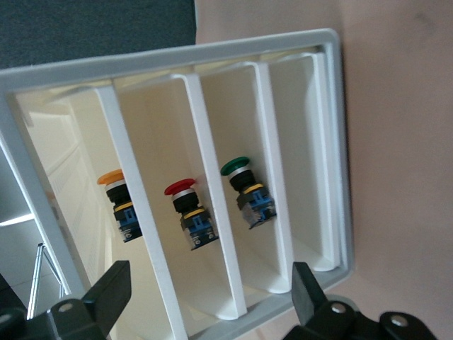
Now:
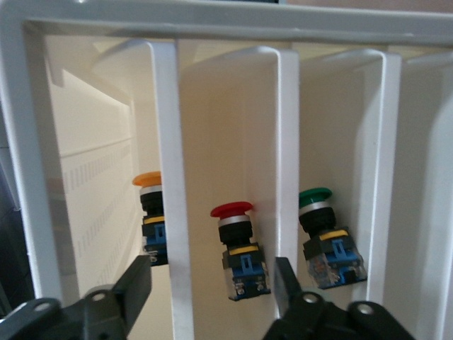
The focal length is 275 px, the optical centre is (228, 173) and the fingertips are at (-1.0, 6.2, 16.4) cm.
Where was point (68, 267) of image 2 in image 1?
[74, 252]
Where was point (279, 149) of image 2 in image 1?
[199, 141]
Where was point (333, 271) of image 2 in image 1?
[256, 212]
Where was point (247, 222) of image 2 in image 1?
[193, 193]
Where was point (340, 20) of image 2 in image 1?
[220, 49]
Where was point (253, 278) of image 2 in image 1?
[205, 231]
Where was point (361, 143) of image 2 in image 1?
[258, 122]
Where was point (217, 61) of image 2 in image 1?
[143, 84]
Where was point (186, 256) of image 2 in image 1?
[153, 226]
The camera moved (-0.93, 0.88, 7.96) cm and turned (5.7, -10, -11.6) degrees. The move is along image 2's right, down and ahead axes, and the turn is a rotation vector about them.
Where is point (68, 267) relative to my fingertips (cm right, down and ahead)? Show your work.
In image 1: (74, 252)
Lens distortion: small
Corrected for the turn = (74, 252) rotated by (-5.7, 10, 11.6) degrees = (114, 248)
Parallax in x = 114 − 68 = 46 px
Pixels from centre = 114 − 228 = -114 px
Depth = (focal length × move right − pixels from centre × move ahead) / parallax = (275 × (-0.93) − (-114) × 7.96) / 46 = (-255.75 − (-907.44)) / 46 = 651.69 / 46 = 14.2 cm
Right of the camera = (x − centre x) × depth / focal length = (68 − 228) × 14.2 / 275 = -8.3 cm
Down from the camera = (y − centre y) × depth / focal length = (267 − 173) × 14.2 / 275 = 4.9 cm
Offset = (right, down, depth) − fingertips = (-8.3, 4.9, 14.2) − (-1.0, 6.2, 16.4) = (-7.3, -1.3, -2.2) cm
Between the fingers? no
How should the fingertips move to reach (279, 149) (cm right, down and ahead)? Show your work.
In image 1: (199, 141)
Lens distortion: small
Corrected for the turn = (199, 141) rotated by (-5.7, 10, 11.6) degrees = (251, 168)
Parallax in x = 251 − 279 = -28 px
Pixels from centre = 251 − 228 = 23 px
Depth = (focal length × move right − pixels from centre × move ahead) / parallax = (275 × (-0.93) − 23 × 7.96) / (-28) = (-255.75 − 183.08) / (-28) = -438.83 / (-28) = 15.7 cm
Right of the camera = (x − centre x) × depth / focal length = (279 − 228) × 15.7 / 275 = 2.9 cm
Down from the camera = (y − centre y) × depth / focal length = (149 − 173) × 15.7 / 275 = -1.4 cm
Offset = (right, down, depth) − fingertips = (2.9, -1.4, 15.7) − (-1.0, 6.2, 16.4) = (3.9, -7.6, -0.7) cm
Between the fingers? no
